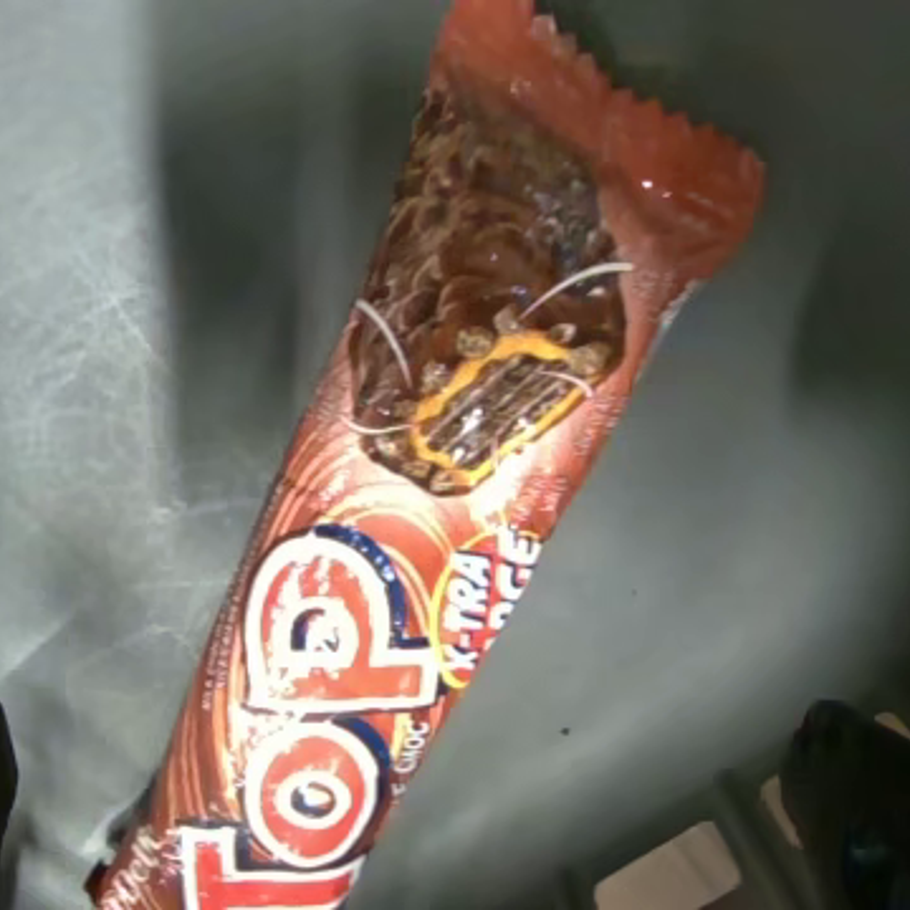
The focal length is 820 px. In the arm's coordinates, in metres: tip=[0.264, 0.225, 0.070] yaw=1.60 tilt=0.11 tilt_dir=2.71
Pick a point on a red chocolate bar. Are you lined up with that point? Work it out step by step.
Red chocolate bar: pixel (577, 200)
Spot straight below the gripper: (377, 607)
Gap right in the picture ≈ 0.025 m
Gap up in the picture ≈ 0.059 m
Picture right, in the arm's axes = (cos(yaw), sin(yaw)) = (cos(1.60), sin(1.60)) = (-0.029, 1.000)
Picture up, in the arm's axes = (-sin(yaw), cos(yaw)) = (-1.000, -0.029)
Move = gap right · picture right + gap up · picture up = 0.025 · (-0.029, 1.000) + 0.059 · (-1.000, -0.029) = (-0.060, 0.023) m
Target = tip + move = (0.264, 0.225) + (-0.060, 0.023) = (0.204, 0.248) m
Distance to move = √((-0.060)² + 0.023²) = 0.064 m
Lined up (within 0.02 m)? 0.064 ≥ 0.02, so no
